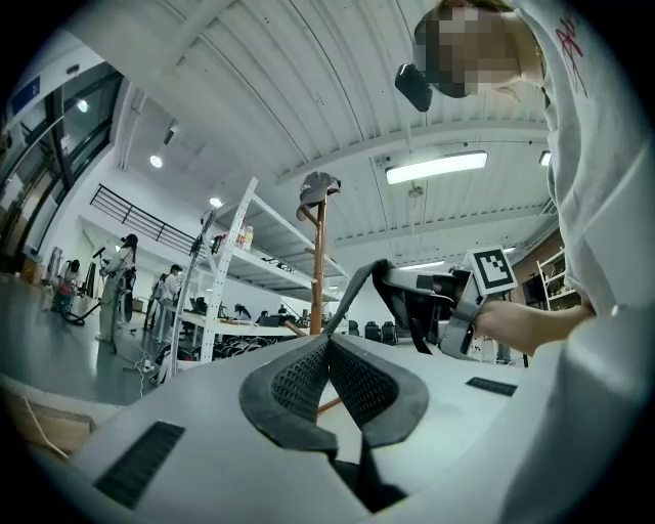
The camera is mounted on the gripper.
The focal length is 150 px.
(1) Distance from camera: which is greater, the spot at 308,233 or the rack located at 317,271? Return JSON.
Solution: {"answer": "spot at 308,233"}
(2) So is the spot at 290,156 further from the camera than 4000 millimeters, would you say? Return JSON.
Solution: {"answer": false}
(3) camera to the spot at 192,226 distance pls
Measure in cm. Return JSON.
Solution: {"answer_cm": 416.1}
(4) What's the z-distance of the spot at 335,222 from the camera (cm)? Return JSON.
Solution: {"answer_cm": 290.1}
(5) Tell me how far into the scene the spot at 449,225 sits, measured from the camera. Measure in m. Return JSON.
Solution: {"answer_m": 2.520}
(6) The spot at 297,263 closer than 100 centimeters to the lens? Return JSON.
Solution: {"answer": false}
